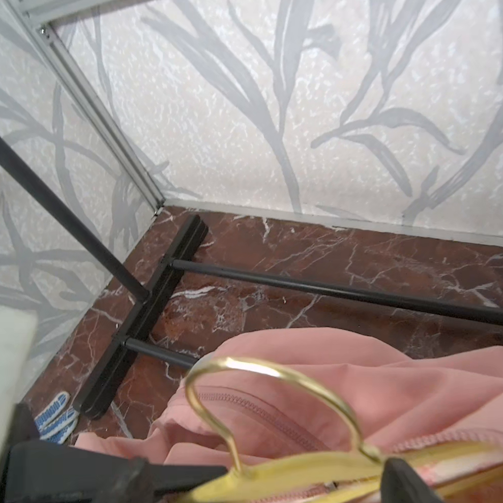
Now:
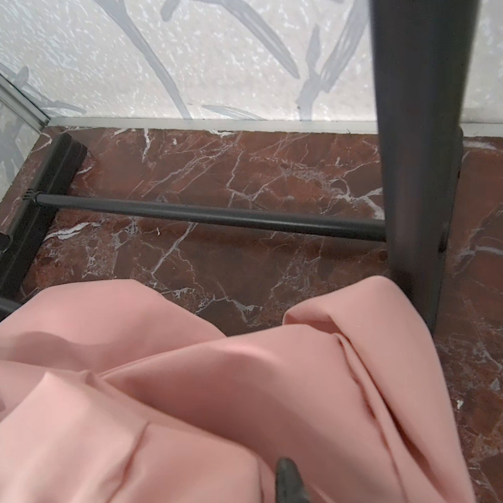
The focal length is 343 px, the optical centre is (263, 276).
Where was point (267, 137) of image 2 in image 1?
[378, 235]
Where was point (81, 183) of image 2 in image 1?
[205, 254]
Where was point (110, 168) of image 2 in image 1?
[232, 245]
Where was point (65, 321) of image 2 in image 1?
[296, 357]
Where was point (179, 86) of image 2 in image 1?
[302, 190]
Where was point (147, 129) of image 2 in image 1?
[265, 218]
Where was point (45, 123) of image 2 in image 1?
[161, 202]
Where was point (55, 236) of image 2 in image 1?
[182, 295]
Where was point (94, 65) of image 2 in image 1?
[232, 168]
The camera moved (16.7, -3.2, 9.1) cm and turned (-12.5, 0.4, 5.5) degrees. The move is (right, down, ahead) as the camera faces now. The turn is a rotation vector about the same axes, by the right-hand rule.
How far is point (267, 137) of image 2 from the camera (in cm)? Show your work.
Same point in image 1: (378, 235)
Lens distortion: small, but non-square pixels can throw off triangulation
Depth by eye ≈ 44.3 cm
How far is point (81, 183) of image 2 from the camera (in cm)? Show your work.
Same point in image 1: (205, 254)
Lens distortion: small, but non-square pixels can throw off triangulation
Depth by eye ≈ 55.8 cm
